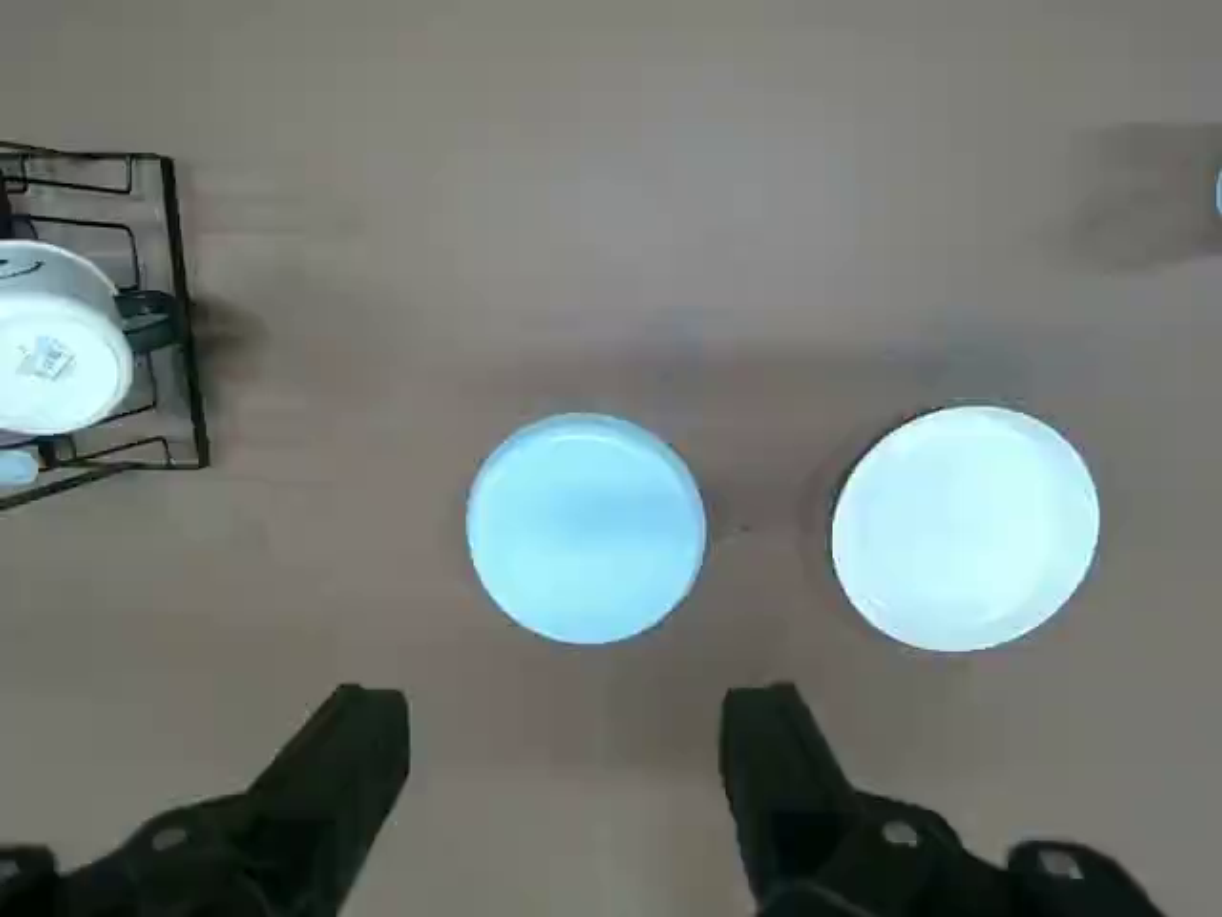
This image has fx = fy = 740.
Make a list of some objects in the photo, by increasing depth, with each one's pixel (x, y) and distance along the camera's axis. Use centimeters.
white mug: [65, 356]; 41.8 cm
black wire dish rack: [121, 213]; 53.4 cm
light blue plate: [581, 528]; 53.9 cm
white plate: [963, 528]; 54.1 cm

